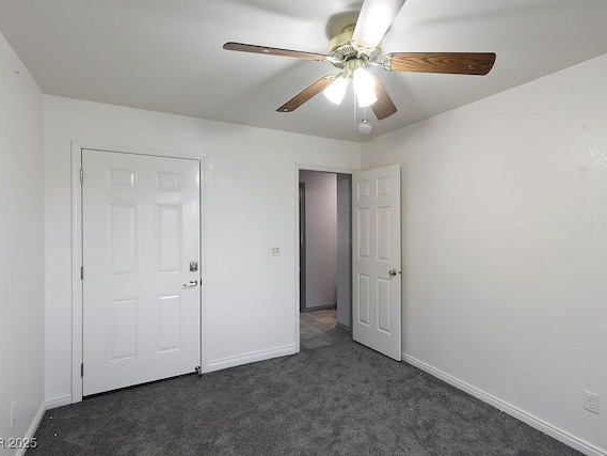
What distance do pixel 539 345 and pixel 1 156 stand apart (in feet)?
11.0

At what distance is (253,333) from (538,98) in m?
3.05

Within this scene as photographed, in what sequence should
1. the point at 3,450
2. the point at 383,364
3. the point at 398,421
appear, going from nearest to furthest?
the point at 3,450 → the point at 398,421 → the point at 383,364

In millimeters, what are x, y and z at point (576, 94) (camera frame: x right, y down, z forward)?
(1683, -821, 1946)

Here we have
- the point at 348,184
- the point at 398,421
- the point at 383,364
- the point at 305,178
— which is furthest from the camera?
the point at 305,178

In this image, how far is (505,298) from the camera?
2.35 meters

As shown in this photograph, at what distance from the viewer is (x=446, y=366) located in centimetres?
280

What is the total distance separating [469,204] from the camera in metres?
2.62

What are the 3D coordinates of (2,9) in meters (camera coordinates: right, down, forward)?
(-1.37, -0.99, 1.55)

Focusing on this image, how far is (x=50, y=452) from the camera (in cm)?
204

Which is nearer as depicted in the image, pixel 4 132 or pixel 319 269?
pixel 4 132

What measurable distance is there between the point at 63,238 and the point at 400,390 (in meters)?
2.91

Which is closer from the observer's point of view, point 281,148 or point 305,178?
point 281,148

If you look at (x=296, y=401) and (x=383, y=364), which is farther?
(x=383, y=364)

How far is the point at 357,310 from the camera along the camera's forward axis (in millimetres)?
3778

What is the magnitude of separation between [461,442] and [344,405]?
816mm

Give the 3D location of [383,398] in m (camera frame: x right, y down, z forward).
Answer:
(0.63, 1.33, 2.53)

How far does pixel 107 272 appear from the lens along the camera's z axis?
2732 millimetres

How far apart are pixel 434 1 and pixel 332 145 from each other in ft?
7.51

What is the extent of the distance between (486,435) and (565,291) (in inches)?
41.7

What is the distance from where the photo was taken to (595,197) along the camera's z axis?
1865 millimetres

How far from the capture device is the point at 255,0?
1452mm

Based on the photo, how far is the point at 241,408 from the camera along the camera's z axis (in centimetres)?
246
